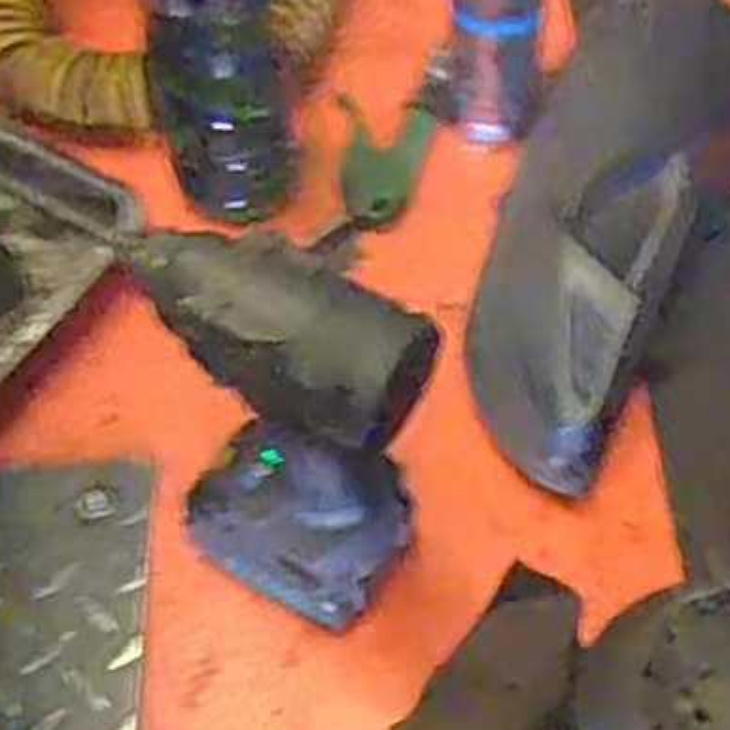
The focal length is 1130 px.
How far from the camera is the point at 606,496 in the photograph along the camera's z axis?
642mm

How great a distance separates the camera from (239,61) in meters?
0.765

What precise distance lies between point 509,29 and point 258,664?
444mm

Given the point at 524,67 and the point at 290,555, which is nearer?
the point at 290,555

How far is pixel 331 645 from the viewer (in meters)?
0.621

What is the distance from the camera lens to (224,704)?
0.609 m

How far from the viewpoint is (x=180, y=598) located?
2.101ft

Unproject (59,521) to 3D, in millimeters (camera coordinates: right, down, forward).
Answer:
(-172, 88, 655)

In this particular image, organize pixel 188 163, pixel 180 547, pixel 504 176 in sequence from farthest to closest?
pixel 504 176
pixel 188 163
pixel 180 547

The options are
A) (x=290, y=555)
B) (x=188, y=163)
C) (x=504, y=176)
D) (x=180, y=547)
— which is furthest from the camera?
(x=504, y=176)

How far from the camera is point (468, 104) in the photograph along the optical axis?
809 millimetres

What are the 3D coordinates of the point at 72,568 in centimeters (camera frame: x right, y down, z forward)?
(-16.1, 11.2, 64.4)

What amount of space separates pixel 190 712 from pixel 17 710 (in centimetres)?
8.7

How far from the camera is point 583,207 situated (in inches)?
27.45

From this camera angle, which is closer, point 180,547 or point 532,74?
point 180,547

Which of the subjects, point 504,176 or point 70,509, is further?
point 504,176

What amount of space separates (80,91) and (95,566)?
34.8cm

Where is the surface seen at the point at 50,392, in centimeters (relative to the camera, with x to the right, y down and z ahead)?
(-18.7, 1.6, 69.2)

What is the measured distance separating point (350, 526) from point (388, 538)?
0.023 m

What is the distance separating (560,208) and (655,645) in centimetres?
28.1

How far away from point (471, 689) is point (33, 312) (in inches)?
13.69

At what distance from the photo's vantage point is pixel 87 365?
2.286 ft

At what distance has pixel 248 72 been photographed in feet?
2.573
